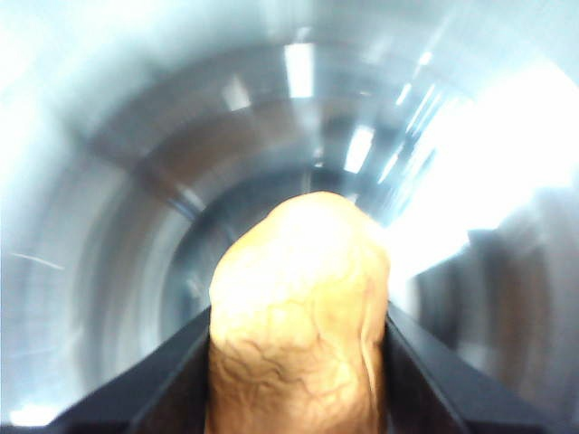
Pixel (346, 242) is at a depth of 10.0cm.
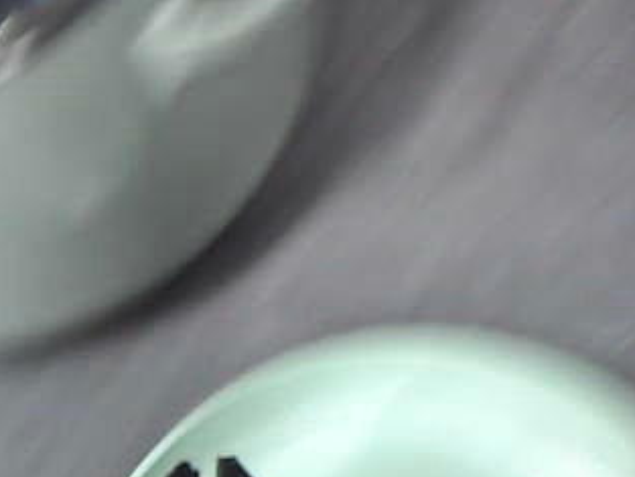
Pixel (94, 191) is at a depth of 27.4cm.
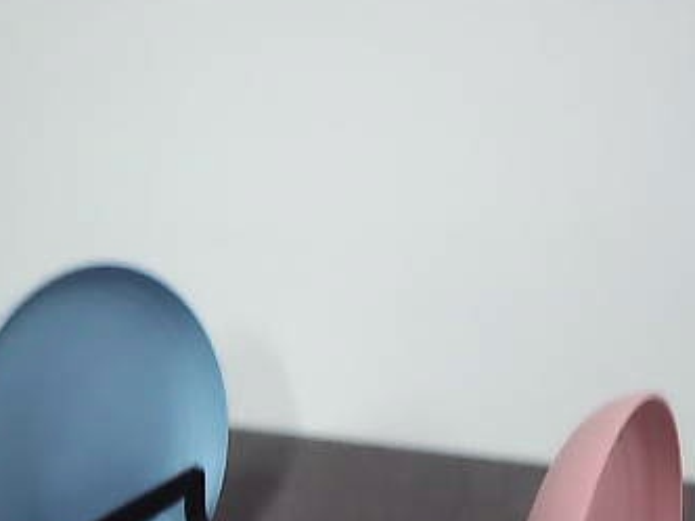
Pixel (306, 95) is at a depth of 72.4cm.
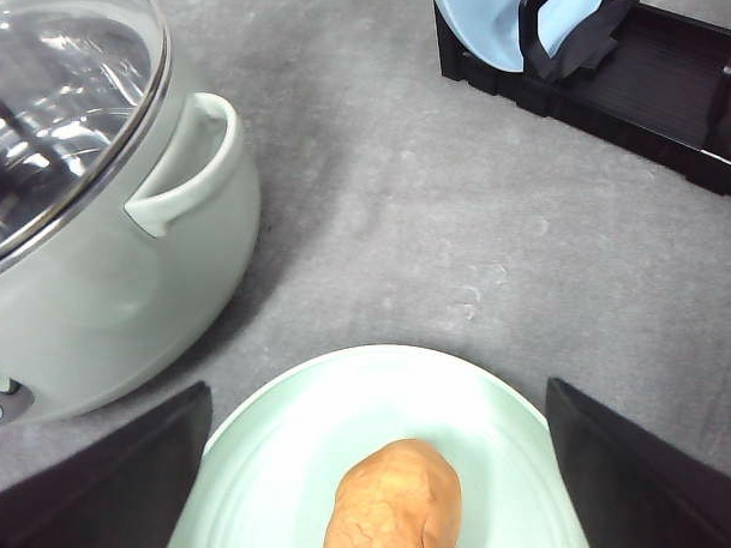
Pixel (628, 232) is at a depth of 31.8cm.
